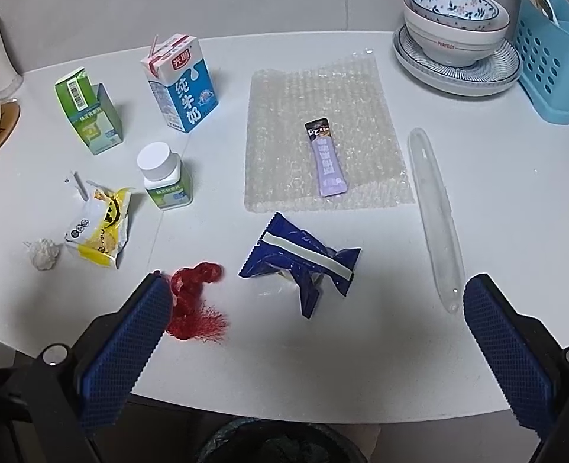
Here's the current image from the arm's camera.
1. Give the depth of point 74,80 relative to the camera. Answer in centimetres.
36.7
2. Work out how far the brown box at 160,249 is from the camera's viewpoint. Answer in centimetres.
No brown box in this image.
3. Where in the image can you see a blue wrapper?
304,264
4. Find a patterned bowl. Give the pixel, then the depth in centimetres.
455,23, 35.5 centimeters
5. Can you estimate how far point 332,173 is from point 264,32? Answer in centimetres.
33.3
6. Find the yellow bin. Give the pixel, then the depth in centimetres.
Not in view.
